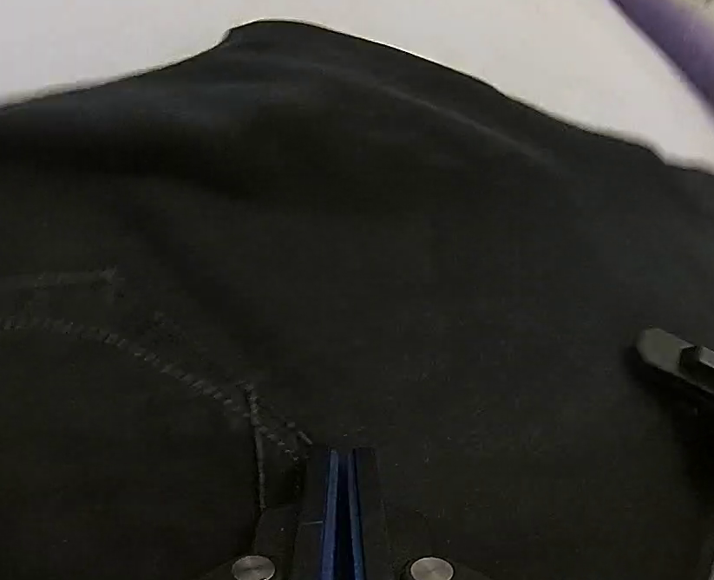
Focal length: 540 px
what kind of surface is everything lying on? it's a plain white or off-white surface.
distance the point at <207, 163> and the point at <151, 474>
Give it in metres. about 0.089 m
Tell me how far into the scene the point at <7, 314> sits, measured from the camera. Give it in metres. about 0.105 m
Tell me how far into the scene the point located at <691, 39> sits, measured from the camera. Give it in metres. about 0.801 m
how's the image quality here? it's dim and a bit soft, with some blur and not much detail in the dark areas.
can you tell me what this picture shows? a close-up of a dark piece of fabric with visible stitching spread on a pale surface, with a gripper's jaws at the bottom, a dark object at the right edge and a bit of purple in the top right corner.
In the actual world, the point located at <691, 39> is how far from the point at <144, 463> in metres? about 1.122 m
